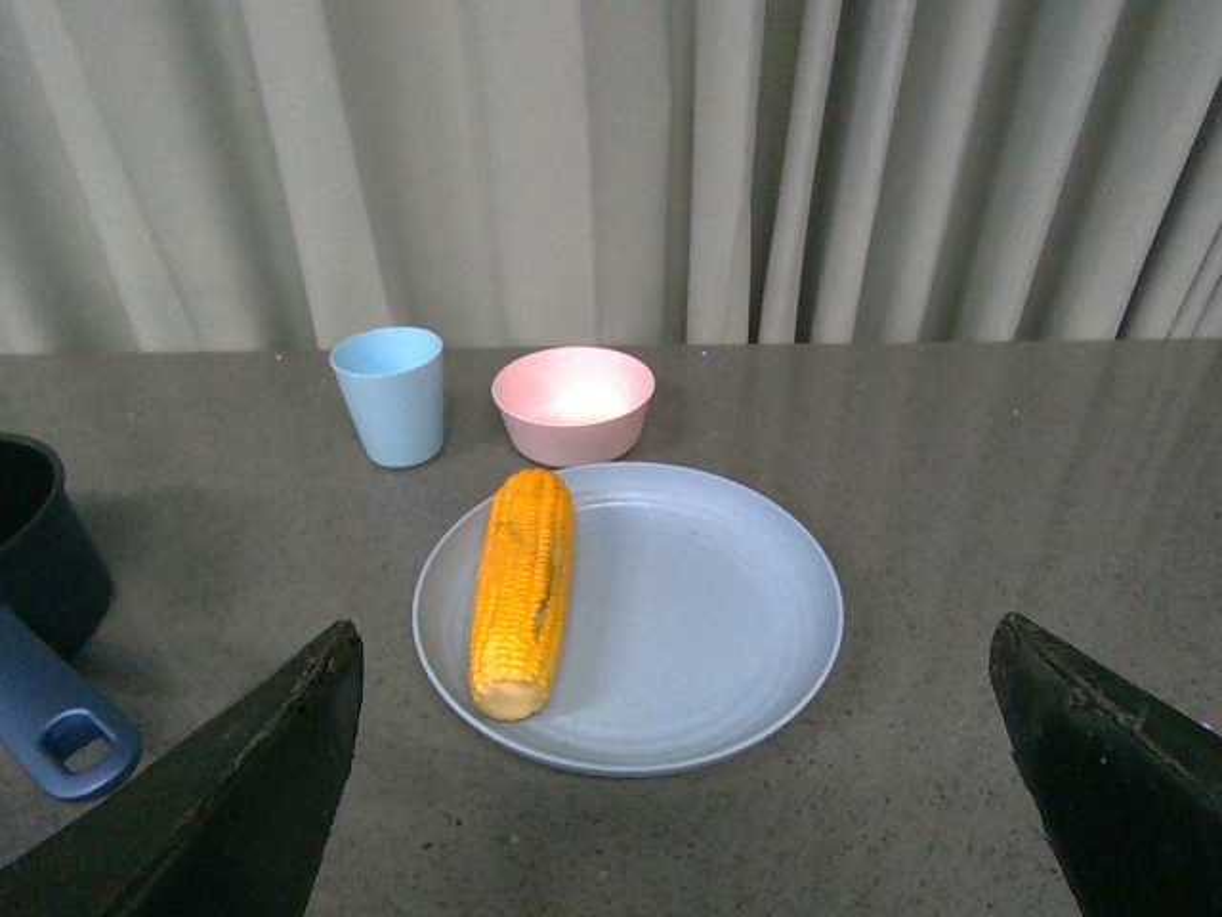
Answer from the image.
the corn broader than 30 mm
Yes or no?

yes

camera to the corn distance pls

373 mm

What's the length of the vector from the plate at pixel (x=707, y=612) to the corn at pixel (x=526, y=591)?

106 mm

